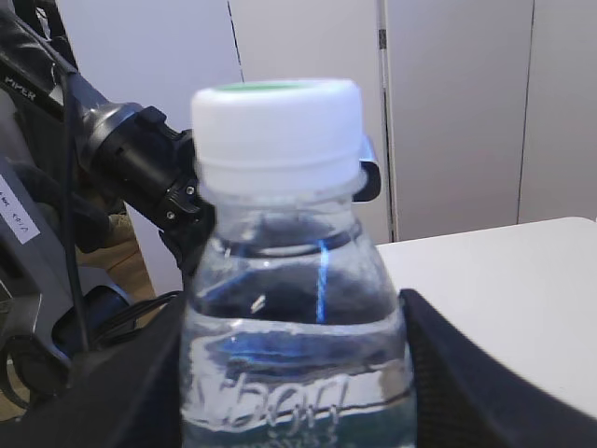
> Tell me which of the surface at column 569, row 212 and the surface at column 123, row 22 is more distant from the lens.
surface at column 569, row 212
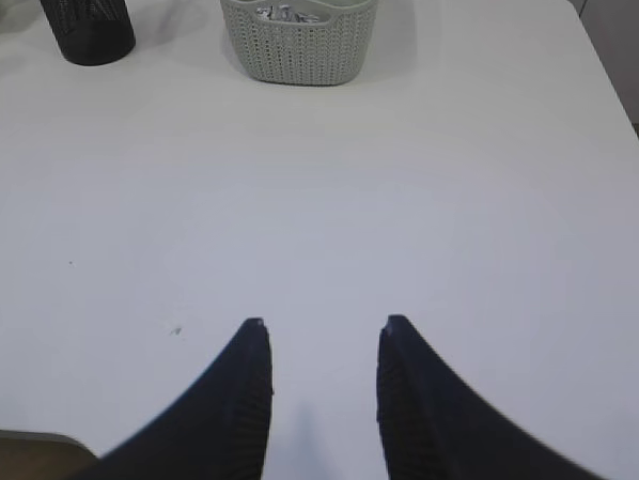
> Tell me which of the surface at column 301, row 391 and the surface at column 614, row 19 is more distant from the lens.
surface at column 614, row 19
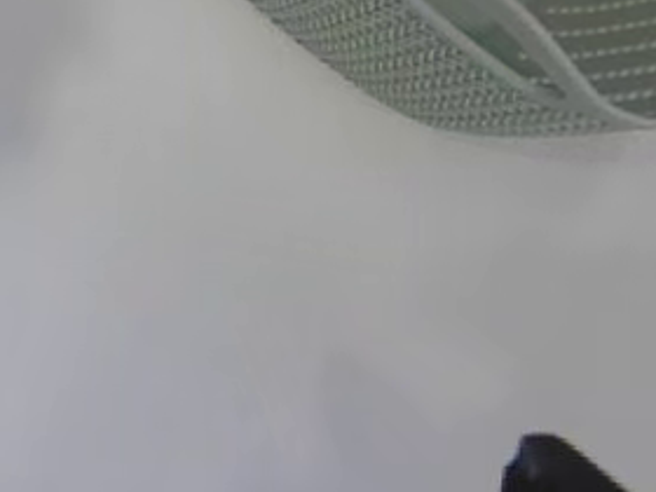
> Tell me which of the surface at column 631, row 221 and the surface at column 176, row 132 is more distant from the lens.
surface at column 631, row 221
